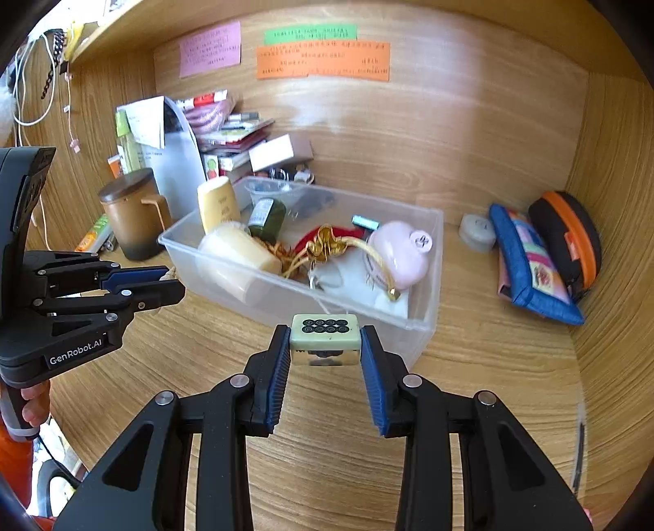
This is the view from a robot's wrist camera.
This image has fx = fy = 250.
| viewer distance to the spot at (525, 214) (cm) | 28.7 |
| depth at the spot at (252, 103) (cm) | 34.1 |
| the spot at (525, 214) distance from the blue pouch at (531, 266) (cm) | 14.0 |
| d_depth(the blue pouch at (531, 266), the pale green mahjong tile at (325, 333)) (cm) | 9.1 |
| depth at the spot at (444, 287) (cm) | 27.0 |
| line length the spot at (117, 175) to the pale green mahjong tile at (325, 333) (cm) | 48.4 |
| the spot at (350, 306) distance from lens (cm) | 15.5 |
